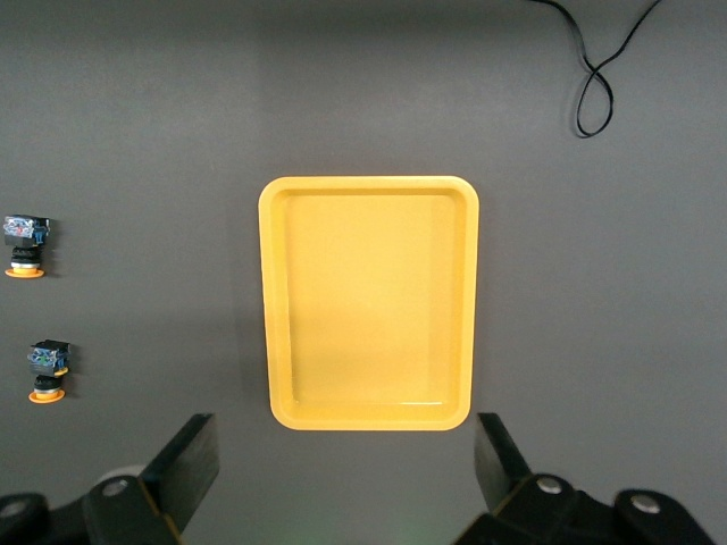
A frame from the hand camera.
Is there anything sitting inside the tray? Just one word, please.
No
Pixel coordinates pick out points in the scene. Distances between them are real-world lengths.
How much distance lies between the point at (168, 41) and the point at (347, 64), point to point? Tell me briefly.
About 8 in.
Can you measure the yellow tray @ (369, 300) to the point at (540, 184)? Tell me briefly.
Straight line: 10 in.
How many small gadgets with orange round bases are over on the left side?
There are two of them.
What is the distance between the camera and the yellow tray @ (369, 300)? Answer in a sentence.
Its depth is about 23 in.
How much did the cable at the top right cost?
Can't tell from the photo.
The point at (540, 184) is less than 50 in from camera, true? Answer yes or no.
yes
